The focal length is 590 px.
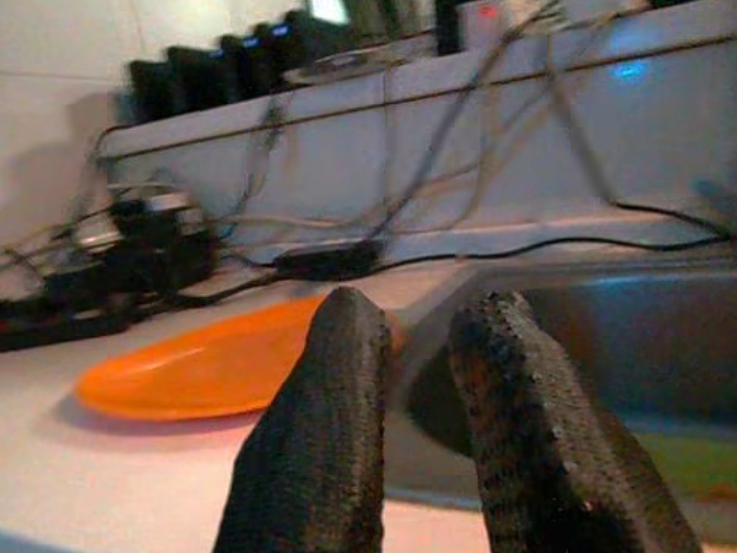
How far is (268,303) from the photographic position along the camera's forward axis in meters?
0.654

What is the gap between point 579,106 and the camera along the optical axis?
60.0 cm

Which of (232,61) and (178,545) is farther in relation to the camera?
(232,61)

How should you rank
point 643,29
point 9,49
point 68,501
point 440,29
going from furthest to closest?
point 9,49 > point 440,29 > point 643,29 > point 68,501

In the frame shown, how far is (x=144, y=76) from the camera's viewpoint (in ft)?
3.039

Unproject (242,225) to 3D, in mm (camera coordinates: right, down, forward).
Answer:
(-185, -76, 854)

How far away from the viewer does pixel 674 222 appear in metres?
0.581

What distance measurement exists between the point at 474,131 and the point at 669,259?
25.2 centimetres

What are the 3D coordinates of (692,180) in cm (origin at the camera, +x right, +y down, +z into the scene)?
(32.7, -9.7, 56.8)

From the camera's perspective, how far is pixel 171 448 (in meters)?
0.328

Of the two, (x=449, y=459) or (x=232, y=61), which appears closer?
(x=449, y=459)

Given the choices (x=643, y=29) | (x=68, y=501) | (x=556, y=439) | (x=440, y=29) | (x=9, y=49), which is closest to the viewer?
(x=556, y=439)

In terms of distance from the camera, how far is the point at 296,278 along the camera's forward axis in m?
0.739

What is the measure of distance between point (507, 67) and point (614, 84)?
112 millimetres

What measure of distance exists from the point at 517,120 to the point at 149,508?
53.1 centimetres

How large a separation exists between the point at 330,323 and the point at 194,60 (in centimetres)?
91.3

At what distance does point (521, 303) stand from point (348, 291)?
0.102 ft

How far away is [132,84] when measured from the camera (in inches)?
36.57

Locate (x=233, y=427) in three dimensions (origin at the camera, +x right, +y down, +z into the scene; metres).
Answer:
(-0.078, 0.087, 0.338)

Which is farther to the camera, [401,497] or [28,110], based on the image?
[28,110]

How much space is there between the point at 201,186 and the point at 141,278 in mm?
183

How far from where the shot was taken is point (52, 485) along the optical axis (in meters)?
0.309

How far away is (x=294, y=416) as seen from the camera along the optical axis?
2.70 inches
